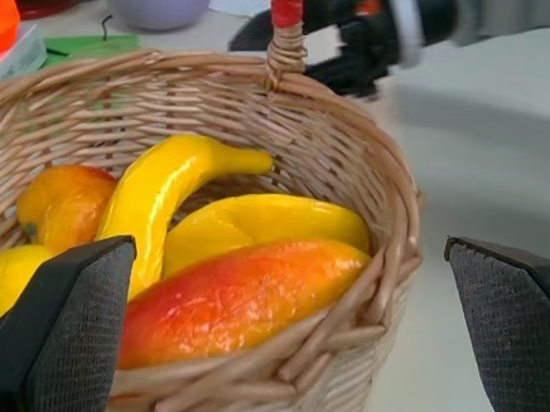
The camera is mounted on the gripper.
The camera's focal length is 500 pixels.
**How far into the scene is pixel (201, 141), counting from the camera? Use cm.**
24.5 centimeters.

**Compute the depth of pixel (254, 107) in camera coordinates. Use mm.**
256 millimeters.

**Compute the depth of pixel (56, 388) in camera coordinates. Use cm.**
6.4 centimeters.

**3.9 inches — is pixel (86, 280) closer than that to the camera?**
Yes.

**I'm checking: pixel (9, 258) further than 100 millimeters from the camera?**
Yes.

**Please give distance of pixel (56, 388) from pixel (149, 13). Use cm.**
52.6 centimeters.

